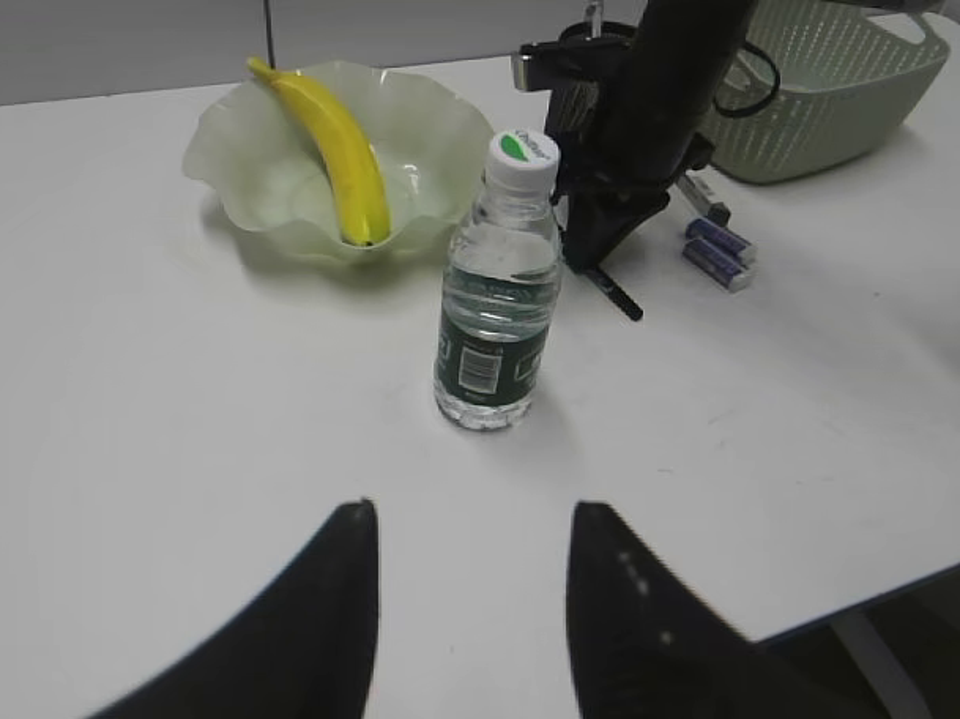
Operator: Right or left — which way should the gripper go to back away from the bottle?
A: right
B: left
Robot: B
Operator: If the fingertips moved straight toward the barcode and could travel 60 cm, would they fall short of it?
A: No
B: Yes
Robot: A
Operator: Moving 10 cm along the pointing direction, do the gripper's fingertips undershoot the bottle?
A: No
B: Yes
Robot: B
